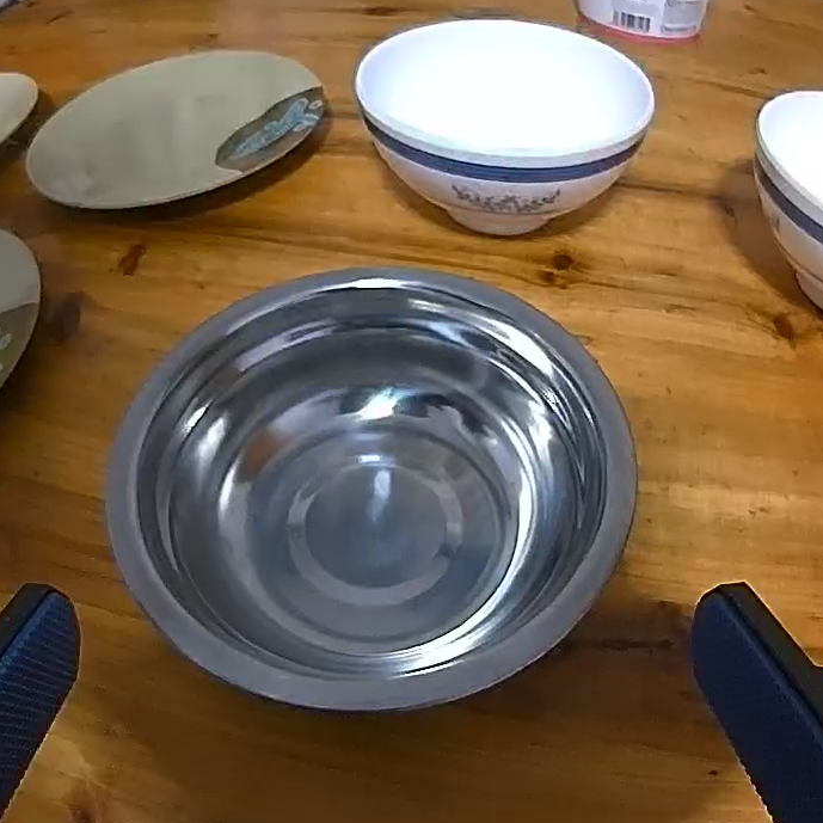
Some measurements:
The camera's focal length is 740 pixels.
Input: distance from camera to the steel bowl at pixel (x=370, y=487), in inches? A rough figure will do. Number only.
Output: 8
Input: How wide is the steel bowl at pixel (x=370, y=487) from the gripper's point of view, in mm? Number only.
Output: 127
